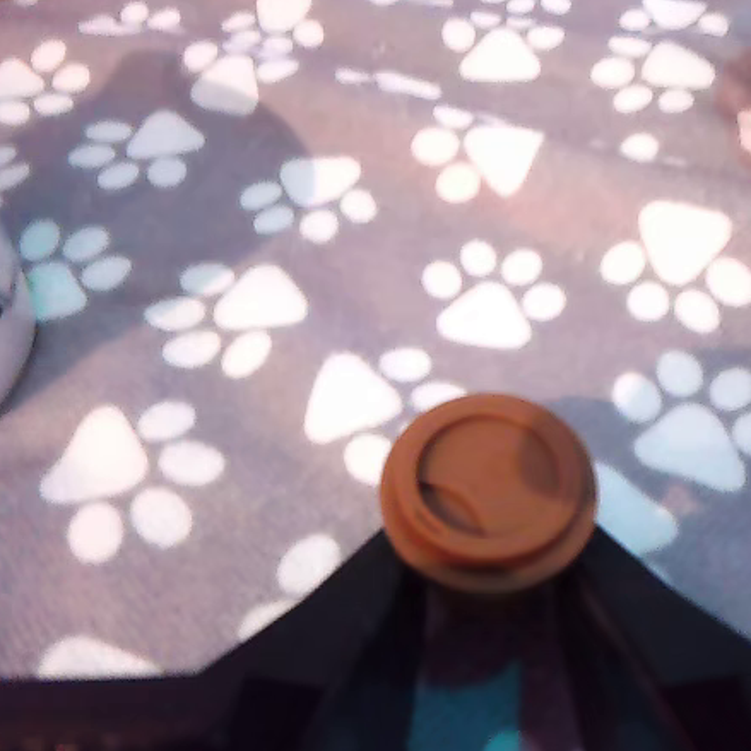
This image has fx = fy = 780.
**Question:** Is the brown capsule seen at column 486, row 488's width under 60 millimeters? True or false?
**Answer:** True

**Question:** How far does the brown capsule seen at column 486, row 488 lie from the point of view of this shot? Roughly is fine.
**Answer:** ~104 millimeters

